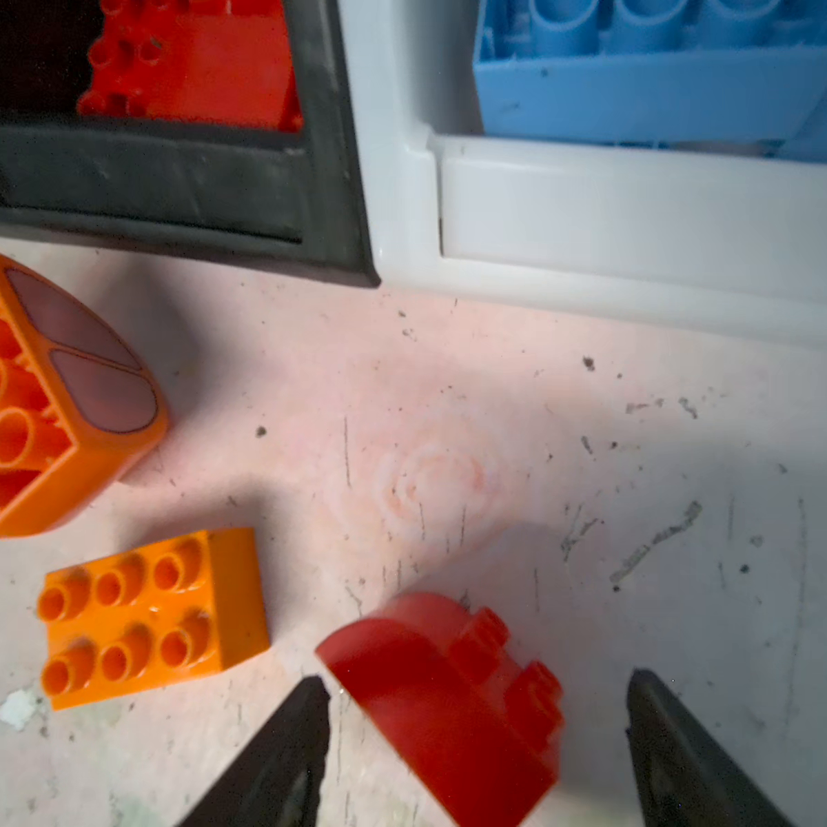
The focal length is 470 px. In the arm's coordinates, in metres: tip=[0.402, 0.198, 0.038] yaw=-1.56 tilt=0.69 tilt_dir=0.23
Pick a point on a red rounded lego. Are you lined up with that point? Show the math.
Red rounded lego: pixel (443, 687)
Where the gripper would land if it went straight down: (467, 693)
Offset right in the picture ≈ -0.003 m
Offset up in the picture ≈ 0.004 m
Picture right, in the arm's axes = (cos(yaw), sin(yaw)) = (cos(-1.56), sin(-1.56)) = (0.011, -1.000)
Picture up, in the arm's axes = (-sin(yaw), cos(yaw)) = (1.000, 0.011)
Move = offset right · picture right + offset up · picture up = -0.003 · (0.011, -1.000) + 0.004 · (1.000, 0.011) = (0.004, 0.003) m
New position = tip + move = (0.402, 0.198) + (0.004, 0.003) = (0.406, 0.201) m
Length of the move = √(0.004² + 0.003²) = 0.005 m
Lined up (within 0.02 m)? 0.005 < 0.02, so yes
